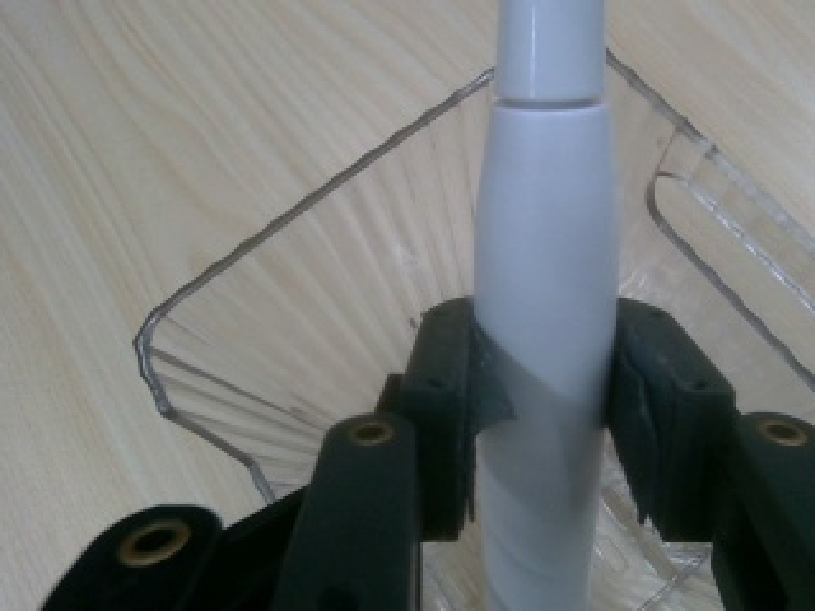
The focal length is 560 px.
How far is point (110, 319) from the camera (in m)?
0.204
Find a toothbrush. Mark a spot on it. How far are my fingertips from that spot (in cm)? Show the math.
Where the fingertips would meet: pixel (534, 337), depth ≈ 11.2 cm
Toothbrush: pixel (546, 291), depth ≈ 8.3 cm
Forward = object depth − fingertip depth = 8.3 − 11.2 = -2.9 cm
Right of the fingertips ≈ -0.1 cm
Down from the fingertips ≈ -0.9 cm
Total distance = √(forward² + right² + down²) = √((-2.9)² + (-0.1)² + (-0.9)²) = 3.0 cm
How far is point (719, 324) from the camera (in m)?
0.200
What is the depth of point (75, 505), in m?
0.182
